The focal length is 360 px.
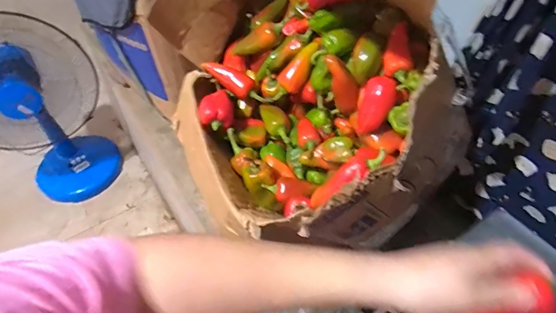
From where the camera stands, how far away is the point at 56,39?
106.1 centimetres

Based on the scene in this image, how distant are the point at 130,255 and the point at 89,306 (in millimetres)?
49

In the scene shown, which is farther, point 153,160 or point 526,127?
point 153,160

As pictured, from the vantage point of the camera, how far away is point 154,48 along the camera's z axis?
0.66 meters

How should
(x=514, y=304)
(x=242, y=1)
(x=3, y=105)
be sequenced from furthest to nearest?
(x=3, y=105) > (x=242, y=1) > (x=514, y=304)

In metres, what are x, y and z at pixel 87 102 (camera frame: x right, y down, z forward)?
(-0.619, -0.174, 1.178)

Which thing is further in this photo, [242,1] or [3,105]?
[3,105]

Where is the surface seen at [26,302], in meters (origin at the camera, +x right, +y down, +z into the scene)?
(-0.149, 0.086, 0.215)

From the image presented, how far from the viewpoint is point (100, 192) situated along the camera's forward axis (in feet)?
4.51

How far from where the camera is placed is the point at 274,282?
32.4 centimetres

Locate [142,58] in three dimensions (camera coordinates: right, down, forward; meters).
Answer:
(-0.268, -0.193, 0.720)

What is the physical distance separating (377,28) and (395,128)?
0.506 feet

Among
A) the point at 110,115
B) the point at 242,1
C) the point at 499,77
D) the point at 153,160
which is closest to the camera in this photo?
the point at 499,77

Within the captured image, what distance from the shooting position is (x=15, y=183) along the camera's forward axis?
4.885 ft

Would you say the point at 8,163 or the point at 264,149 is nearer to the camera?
the point at 264,149

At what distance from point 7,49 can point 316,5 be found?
983 mm

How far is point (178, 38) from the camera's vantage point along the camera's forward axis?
0.53m

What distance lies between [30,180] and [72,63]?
663mm

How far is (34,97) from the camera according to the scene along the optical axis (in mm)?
1015

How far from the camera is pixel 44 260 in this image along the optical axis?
0.25m

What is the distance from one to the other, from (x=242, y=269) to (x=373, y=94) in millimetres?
256

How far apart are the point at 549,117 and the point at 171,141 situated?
678 millimetres

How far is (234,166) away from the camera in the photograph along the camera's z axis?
51.8 cm
